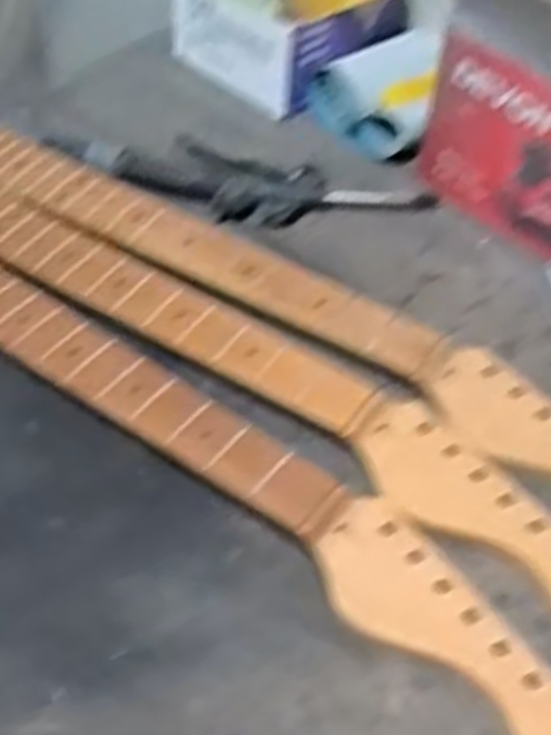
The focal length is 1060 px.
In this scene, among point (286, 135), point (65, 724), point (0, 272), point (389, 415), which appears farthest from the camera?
point (286, 135)

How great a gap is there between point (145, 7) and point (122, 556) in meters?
1.06

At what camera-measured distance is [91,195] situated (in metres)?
0.83

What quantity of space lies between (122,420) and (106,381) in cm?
3.3

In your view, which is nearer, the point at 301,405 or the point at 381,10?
the point at 301,405

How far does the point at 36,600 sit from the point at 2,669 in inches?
1.77

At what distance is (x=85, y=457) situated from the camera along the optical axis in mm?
690

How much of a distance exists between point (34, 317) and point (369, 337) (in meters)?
0.23

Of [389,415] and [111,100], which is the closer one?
[389,415]

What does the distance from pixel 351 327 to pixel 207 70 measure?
373mm

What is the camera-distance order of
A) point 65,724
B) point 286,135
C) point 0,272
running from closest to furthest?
point 65,724
point 0,272
point 286,135

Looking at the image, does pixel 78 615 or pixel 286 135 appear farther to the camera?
pixel 286 135

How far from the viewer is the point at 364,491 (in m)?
0.66

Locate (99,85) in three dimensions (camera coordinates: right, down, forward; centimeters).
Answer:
(-16.0, -25.8, 97.5)

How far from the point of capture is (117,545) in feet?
2.13

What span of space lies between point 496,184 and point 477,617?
0.37 metres

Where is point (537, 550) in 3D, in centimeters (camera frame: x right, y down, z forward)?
(15.8, 11.0, 64.1)

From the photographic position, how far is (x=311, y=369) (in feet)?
2.35

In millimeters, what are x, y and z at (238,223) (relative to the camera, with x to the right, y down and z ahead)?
(-30, -115, 847)

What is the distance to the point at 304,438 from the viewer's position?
686mm

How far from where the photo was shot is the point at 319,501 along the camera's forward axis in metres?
0.65

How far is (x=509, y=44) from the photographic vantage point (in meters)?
0.75

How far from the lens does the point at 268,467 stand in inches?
26.08
